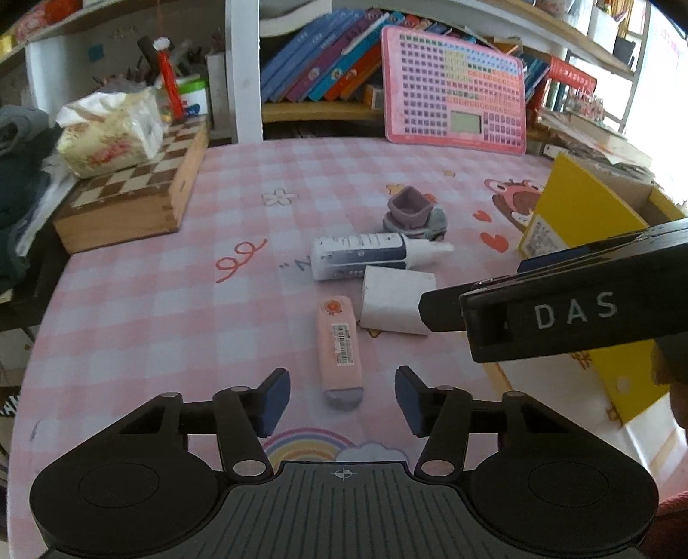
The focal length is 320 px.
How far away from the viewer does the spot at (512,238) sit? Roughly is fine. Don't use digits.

thirteen inches

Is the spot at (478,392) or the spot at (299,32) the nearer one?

the spot at (478,392)

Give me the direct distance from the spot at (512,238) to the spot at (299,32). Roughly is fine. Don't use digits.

nineteen inches

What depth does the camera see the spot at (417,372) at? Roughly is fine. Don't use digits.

eight inches

